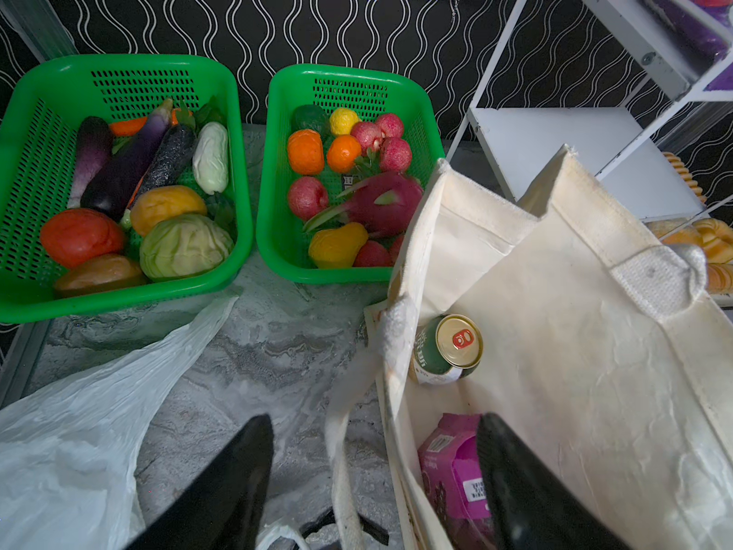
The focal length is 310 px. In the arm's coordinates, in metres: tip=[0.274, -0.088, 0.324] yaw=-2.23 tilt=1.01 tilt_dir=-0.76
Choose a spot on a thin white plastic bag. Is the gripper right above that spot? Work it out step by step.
Thin white plastic bag: pixel (41, 464)
Spot straight below the gripper: (330, 450)
Gap right in the image ≈ -0.213 m
Gap up in the image ≈ -0.009 m
Image right, in the arm's axes = (cos(yaw), sin(yaw)) = (cos(-2.23), sin(-2.23)) = (-0.612, -0.790)
Image up, in the arm's axes = (-sin(yaw), cos(yaw)) = (0.790, -0.612)
Move = gap right × image right + gap up × image up = -0.213 × (-0.612, -0.790) + (-0.009) × (0.790, -0.612) = (0.123, 0.174) m
Target = tip + move = (0.274, -0.088) + (0.123, 0.174) = (0.397, 0.086) m
Length of the move = √(0.123² + 0.174²) = 0.213 m
Lined up (within 0.02 m)? 0.213 ≥ 0.02, so no
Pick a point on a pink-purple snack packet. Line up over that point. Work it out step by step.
Pink-purple snack packet: pixel (447, 451)
Spot straight below the gripper: (330, 450)
Gap right in the image ≈ 0.099 m
Gap up in the image ≈ -0.003 m
Image right, in the arm's axes = (cos(yaw), sin(yaw)) = (cos(-2.23), sin(-2.23)) = (-0.612, -0.790)
Image up, in the arm's axes = (-sin(yaw), cos(yaw)) = (0.790, -0.612)
Move = gap right × image right + gap up × image up = 0.099 × (-0.612, -0.790) + (-0.003) × (0.790, -0.612) = (-0.063, -0.076) m
Target = tip + move = (0.274, -0.088) + (-0.063, -0.076) = (0.211, -0.164) m
Length of the move = √((-0.063)² + (-0.076)²) = 0.099 m
Lined up to begin with (within 0.02 m)? 0.099 ≥ 0.02, so no
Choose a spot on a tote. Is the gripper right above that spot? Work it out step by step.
Tote: pixel (619, 373)
Spot straight below the gripper: (330, 450)
Gap right in the image ≈ 0.181 m
Gap up in the image ≈ 0.038 m
Image right, in the arm's axes = (cos(yaw), sin(yaw)) = (cos(-2.23), sin(-2.23)) = (-0.612, -0.790)
Image up, in the arm's axes = (-sin(yaw), cos(yaw)) = (0.790, -0.612)
Move = gap right × image right + gap up × image up = 0.181 × (-0.612, -0.790) + 0.038 × (0.790, -0.612) = (-0.081, -0.166) m
Target = tip + move = (0.274, -0.088) + (-0.081, -0.166) = (0.193, -0.254) m
Length of the move = √((-0.081)² + (-0.166)²) = 0.185 m
Lined up (within 0.02 m)? 0.185 ≥ 0.02, so no
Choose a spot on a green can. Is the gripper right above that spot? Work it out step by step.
Green can: pixel (447, 348)
Spot straight below the gripper: (330, 450)
Gap right in the image ≈ 0.110 m
Gap up in the image ≈ 0.084 m
Image right, in the arm's axes = (cos(yaw), sin(yaw)) = (cos(-2.23), sin(-2.23)) = (-0.612, -0.790)
Image up, in the arm's axes = (-sin(yaw), cos(yaw)) = (0.790, -0.612)
Move = gap right × image right + gap up × image up = 0.110 × (-0.612, -0.790) + 0.084 × (0.790, -0.612) = (-0.001, -0.138) m
Target = tip + move = (0.274, -0.088) + (-0.001, -0.138) = (0.273, -0.226) m
Length of the move = √((-0.001)² + (-0.138)²) = 0.138 m
Lined up (within 0.02 m)? 0.138 ≥ 0.02, so no
